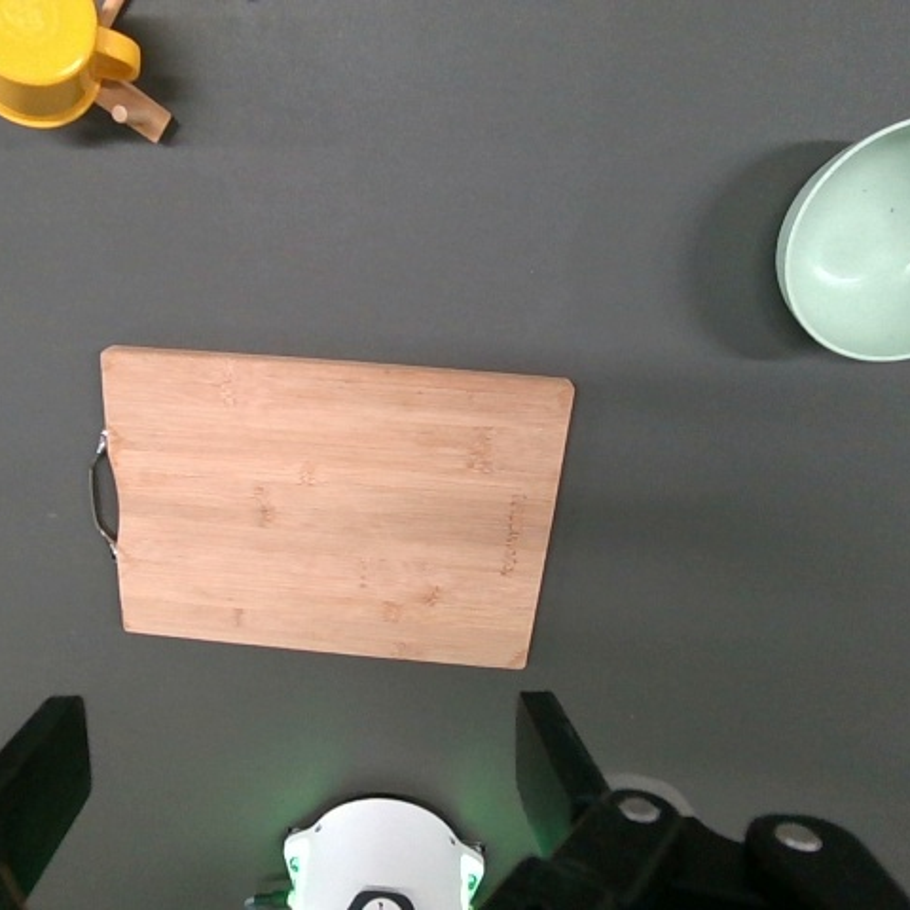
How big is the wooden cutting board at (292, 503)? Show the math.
Physical size ≈ 32.3 cm
Endpoints: (119, 490), (549, 524)
Size in pixels = √((549 − 119)² + (524 − 490)²) = 431 px
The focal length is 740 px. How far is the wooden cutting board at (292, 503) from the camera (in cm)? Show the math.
Depth = focal length × physical size / size in pixels = 740 × 32.3 / 431 = 55.5 cm
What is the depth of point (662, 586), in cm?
56.2
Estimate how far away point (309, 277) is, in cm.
49.7
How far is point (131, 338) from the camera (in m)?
0.524
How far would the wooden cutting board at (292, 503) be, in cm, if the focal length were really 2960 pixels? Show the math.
Depth = focal length × physical size / size in pixels = 2960 × 32.3 / 431 = 221.8 cm
